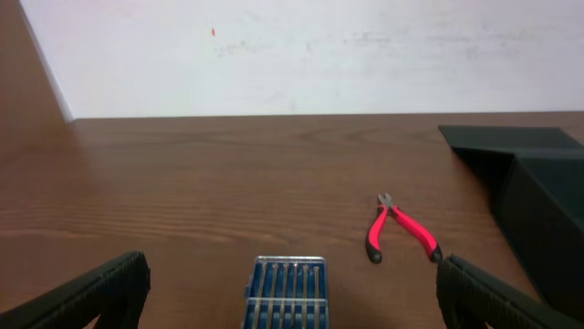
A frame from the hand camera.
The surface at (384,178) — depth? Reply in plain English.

Maybe 0.417 metres.

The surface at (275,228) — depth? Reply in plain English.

Maybe 0.344 metres.

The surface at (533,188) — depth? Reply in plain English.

Maybe 0.274 metres.

